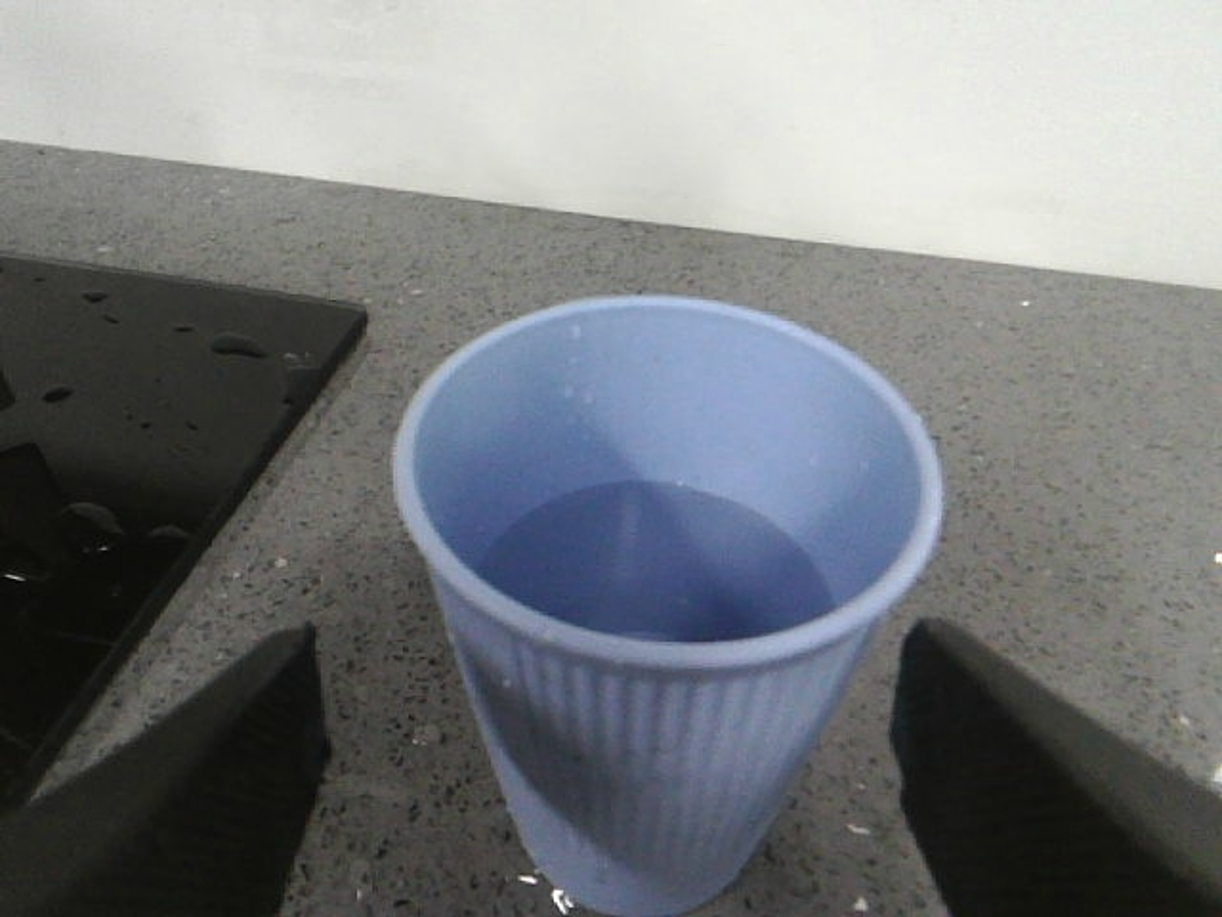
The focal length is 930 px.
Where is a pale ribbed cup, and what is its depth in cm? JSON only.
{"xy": [646, 755], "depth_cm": 13.7}
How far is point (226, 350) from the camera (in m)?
0.327
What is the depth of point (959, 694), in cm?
9.5
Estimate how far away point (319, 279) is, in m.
0.375
